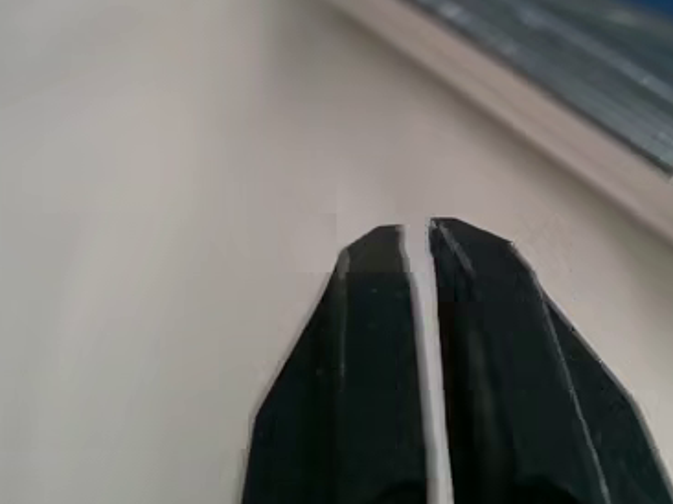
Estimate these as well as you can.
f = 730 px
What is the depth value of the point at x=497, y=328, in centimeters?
That's 7.0 cm.
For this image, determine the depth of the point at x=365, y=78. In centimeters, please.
Estimated at 35.2 cm.
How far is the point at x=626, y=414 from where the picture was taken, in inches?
That's 2.6 in.
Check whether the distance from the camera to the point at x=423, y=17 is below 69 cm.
yes
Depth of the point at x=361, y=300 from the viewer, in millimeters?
Around 73 mm.
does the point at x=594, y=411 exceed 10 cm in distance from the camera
no
